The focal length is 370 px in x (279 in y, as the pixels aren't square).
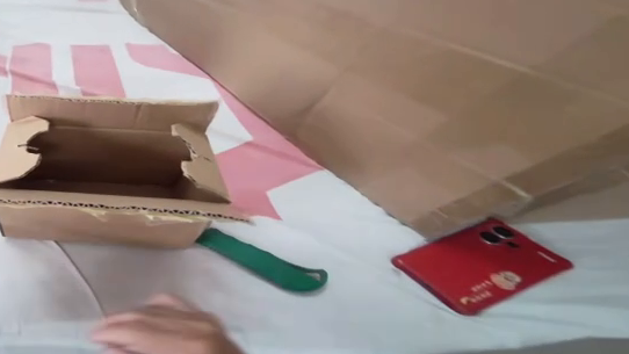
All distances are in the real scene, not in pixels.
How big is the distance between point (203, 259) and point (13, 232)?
215 millimetres

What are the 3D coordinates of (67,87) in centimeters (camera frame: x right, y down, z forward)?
(-35.1, -19.4, 53.7)

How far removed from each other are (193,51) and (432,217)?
0.468 metres

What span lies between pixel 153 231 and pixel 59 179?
15.0 cm

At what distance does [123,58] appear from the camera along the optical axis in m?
0.680

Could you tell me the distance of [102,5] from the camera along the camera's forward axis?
0.848m

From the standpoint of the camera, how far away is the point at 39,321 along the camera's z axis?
317 mm

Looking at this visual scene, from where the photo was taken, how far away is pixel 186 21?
66.2 centimetres

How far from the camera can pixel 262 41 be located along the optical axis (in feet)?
1.908

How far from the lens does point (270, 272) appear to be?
470 millimetres

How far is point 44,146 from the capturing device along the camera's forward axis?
1.168ft

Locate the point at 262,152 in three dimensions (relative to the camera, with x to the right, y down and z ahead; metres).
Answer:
(-0.053, -0.042, 0.603)

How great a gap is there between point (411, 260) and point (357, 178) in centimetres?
12.9

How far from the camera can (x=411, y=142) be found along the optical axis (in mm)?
543

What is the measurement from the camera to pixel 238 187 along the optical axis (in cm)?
54.5

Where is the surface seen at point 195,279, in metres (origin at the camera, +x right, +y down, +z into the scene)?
(-0.105, 0.150, 0.428)

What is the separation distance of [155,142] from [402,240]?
1.102ft
